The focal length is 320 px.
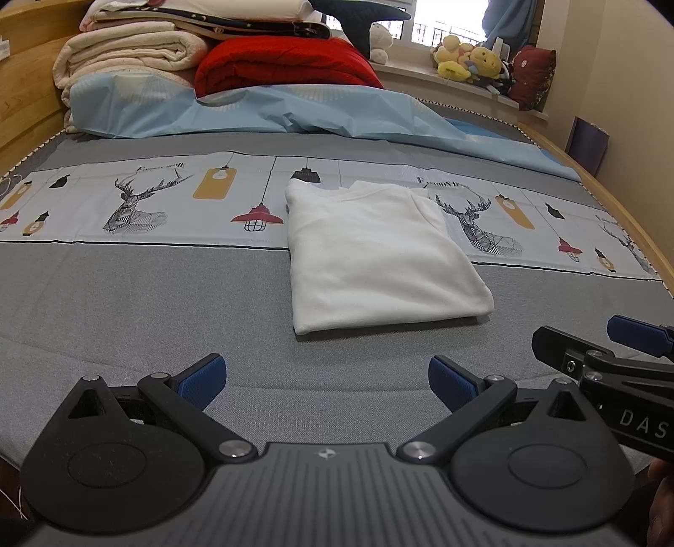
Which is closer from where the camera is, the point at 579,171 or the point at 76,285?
the point at 76,285

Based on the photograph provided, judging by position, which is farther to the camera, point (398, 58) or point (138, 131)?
point (398, 58)

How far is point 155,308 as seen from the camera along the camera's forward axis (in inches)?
12.98

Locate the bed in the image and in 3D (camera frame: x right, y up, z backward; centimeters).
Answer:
[126, 303], at (-25.0, -2.7, -32.8)

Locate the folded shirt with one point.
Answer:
[379,256]

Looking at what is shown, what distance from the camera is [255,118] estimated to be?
760mm

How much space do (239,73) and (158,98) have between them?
0.25m

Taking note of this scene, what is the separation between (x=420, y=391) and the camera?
0.947 feet

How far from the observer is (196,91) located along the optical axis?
2.497 feet

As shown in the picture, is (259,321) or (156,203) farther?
(156,203)

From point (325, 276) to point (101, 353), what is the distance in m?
0.28

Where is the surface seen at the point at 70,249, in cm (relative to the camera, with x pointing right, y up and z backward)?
(-42.4, 5.3, -38.2)

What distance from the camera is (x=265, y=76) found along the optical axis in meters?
0.73

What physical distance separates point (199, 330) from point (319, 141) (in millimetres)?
592

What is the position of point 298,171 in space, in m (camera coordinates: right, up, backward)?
(-0.060, 0.219, -0.592)

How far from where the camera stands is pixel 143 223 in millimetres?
439

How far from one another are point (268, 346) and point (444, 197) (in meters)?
0.46

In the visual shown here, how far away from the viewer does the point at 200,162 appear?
60.2 centimetres

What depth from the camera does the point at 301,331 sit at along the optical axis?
12.37 inches
